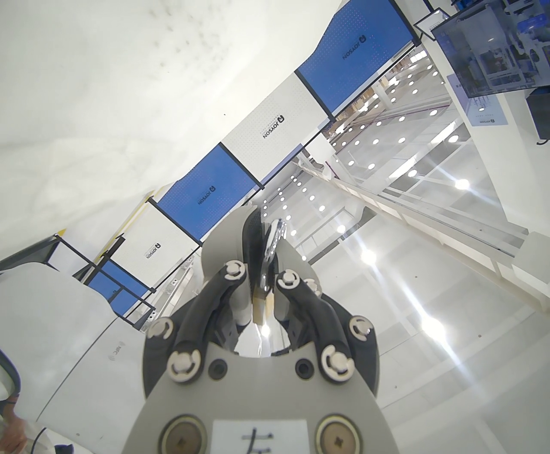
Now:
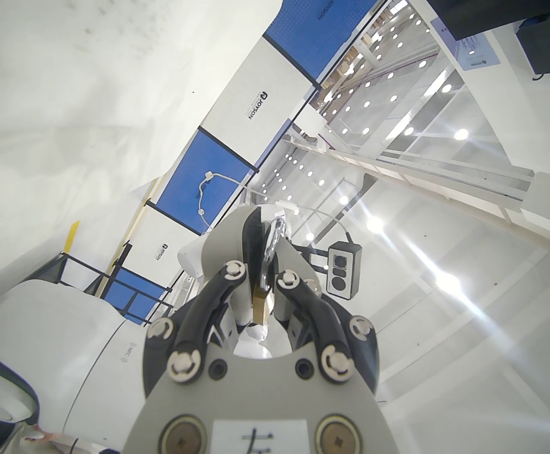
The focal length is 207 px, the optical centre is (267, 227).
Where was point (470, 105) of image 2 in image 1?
[473, 158]
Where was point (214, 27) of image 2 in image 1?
[257, 66]
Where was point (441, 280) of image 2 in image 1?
[426, 324]
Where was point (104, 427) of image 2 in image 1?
[80, 421]
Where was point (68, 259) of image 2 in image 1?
[60, 243]
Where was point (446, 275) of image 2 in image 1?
[432, 320]
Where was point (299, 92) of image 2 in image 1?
[314, 121]
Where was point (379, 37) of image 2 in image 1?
[396, 81]
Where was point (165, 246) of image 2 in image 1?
[158, 245]
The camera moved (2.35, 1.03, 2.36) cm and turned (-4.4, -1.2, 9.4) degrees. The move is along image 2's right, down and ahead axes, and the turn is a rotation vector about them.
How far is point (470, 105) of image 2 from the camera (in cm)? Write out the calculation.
Match in image 1: (473, 158)
Lens distortion: too large to triangulate
Estimated depth ≈ 440.0 cm
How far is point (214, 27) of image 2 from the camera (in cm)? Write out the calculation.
Match in image 1: (257, 66)
Lens distortion: too large to triangulate
Estimated depth ≈ 29.5 cm
